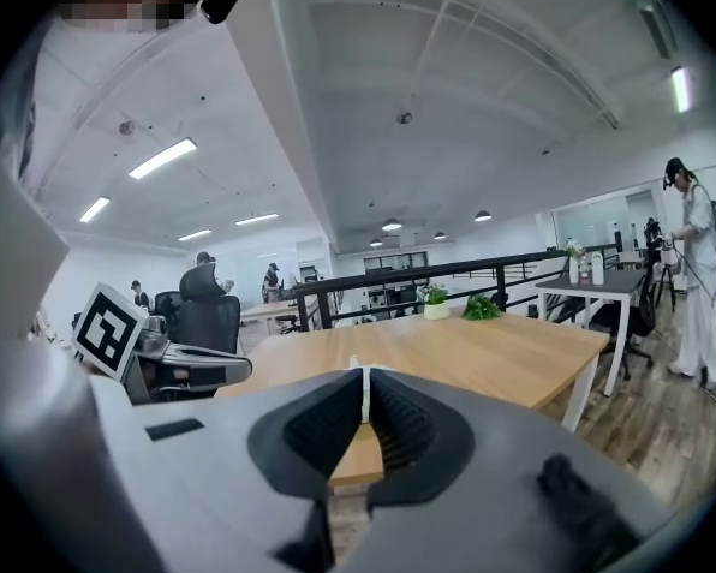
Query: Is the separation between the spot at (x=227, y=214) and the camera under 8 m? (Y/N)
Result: Y
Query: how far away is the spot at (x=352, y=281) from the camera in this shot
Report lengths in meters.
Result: 1.14
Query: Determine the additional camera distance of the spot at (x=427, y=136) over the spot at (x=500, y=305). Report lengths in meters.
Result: 1.40
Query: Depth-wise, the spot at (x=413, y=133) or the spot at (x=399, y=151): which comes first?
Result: spot at (x=413, y=133)
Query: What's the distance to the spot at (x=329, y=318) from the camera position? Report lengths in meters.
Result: 1.19
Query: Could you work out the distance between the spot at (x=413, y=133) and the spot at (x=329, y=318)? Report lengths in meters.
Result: 3.51
